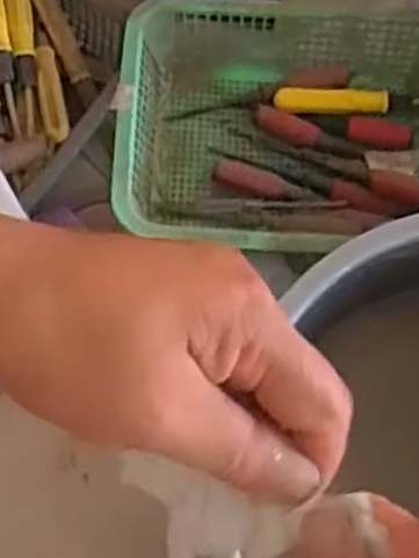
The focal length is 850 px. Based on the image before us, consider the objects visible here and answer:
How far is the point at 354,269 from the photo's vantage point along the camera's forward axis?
596mm

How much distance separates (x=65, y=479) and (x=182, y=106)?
0.326 m

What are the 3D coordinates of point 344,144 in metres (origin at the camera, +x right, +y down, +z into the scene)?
(0.114, -0.114, 0.714)

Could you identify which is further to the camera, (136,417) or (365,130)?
(365,130)

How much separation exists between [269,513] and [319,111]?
0.520 meters

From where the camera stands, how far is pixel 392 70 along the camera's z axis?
0.755 metres

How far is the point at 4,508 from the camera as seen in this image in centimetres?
68.7

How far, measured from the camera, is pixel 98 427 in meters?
0.225

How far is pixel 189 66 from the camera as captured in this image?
2.573 feet

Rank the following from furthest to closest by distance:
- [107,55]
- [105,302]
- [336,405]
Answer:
[107,55]
[336,405]
[105,302]

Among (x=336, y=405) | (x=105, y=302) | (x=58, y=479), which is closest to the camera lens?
(x=105, y=302)

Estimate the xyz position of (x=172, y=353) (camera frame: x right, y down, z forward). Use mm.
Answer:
(-9, 19, 224)

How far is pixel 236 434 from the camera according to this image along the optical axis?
24.1cm

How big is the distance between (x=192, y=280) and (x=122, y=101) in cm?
45.4

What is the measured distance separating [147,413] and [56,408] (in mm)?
24

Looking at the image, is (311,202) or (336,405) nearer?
(336,405)

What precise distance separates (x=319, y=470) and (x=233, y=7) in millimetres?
524

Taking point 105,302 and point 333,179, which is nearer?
point 105,302

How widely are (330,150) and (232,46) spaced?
0.464 feet

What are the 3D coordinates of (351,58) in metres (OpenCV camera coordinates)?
(0.128, -0.199, 0.751)

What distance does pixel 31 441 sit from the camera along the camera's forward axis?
687 mm

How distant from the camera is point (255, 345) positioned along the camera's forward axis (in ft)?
0.782

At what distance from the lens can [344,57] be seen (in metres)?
0.753
